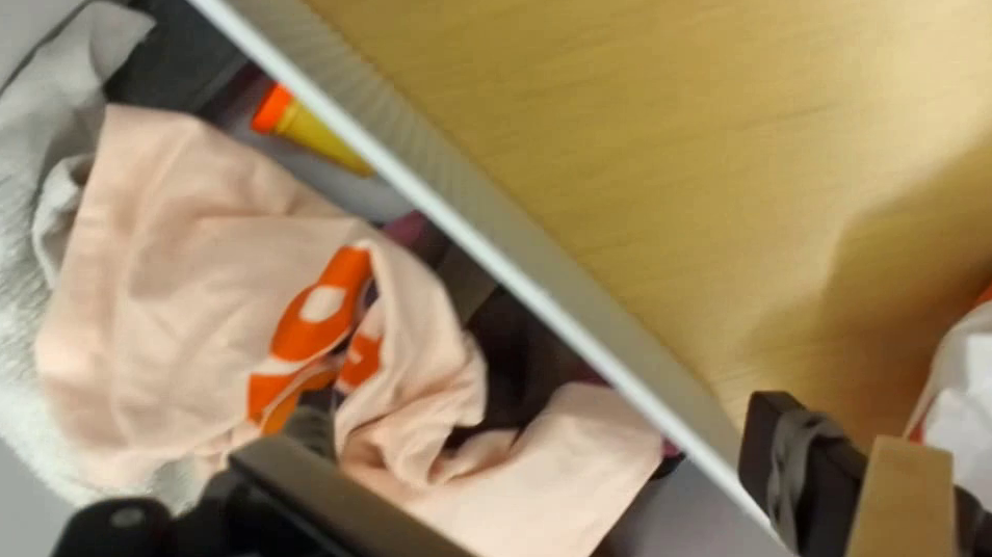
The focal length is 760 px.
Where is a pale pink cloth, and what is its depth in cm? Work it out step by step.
Pixel: (207, 238)
Endpoints: (59, 274), (660, 459)
Size in pixels = sqrt((660 - 59)^2 + (459 - 274)^2) = 629 px
Real size: about 25.1 cm
Depth = focal length * real size / size in pixels = 760 * 25.1 / 629 = 30.3 cm
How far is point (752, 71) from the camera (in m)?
0.346
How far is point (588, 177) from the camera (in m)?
0.374
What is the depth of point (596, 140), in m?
0.366
